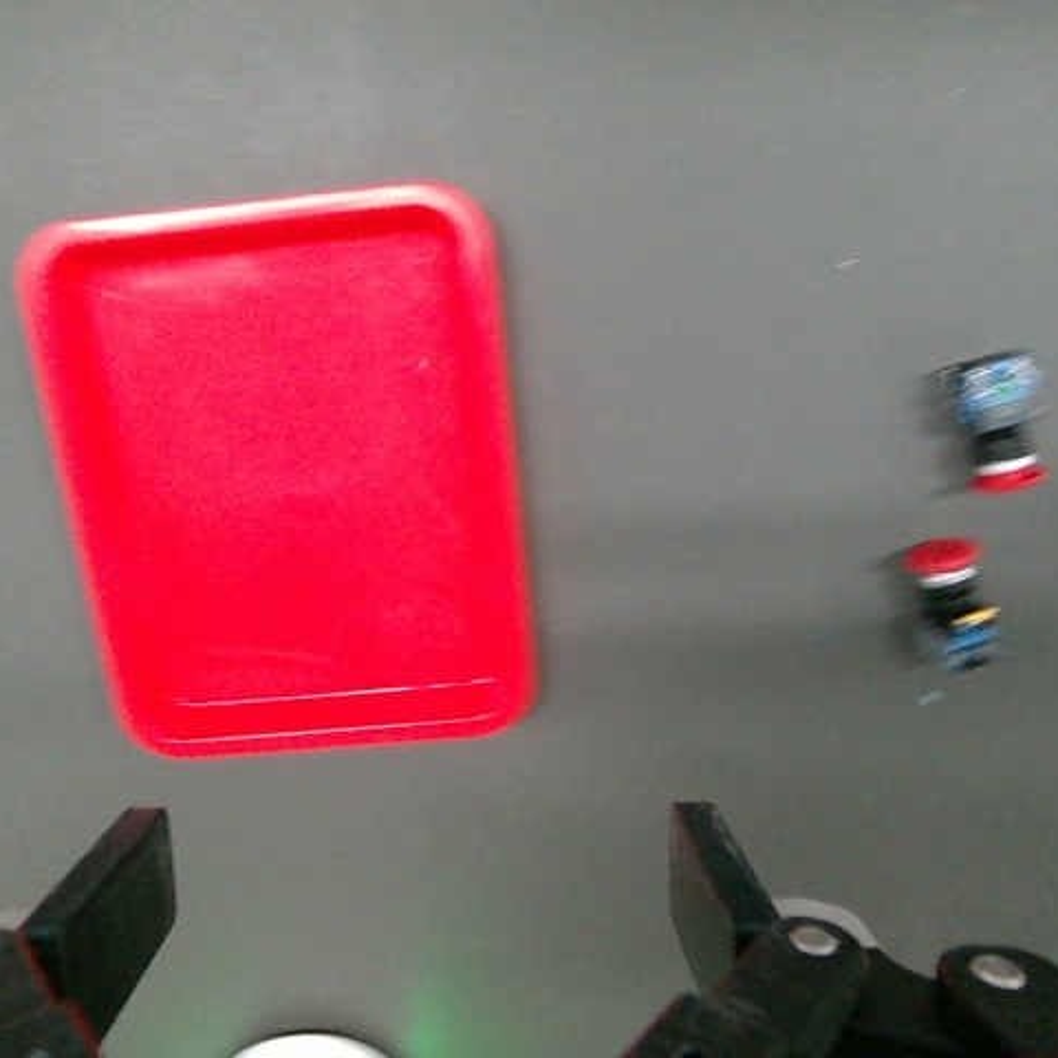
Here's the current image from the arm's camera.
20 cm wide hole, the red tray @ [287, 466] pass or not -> No.
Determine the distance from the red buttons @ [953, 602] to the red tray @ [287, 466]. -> Somewhere around 42 cm.
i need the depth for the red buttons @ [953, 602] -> The camera is 53 cm from the red buttons @ [953, 602].
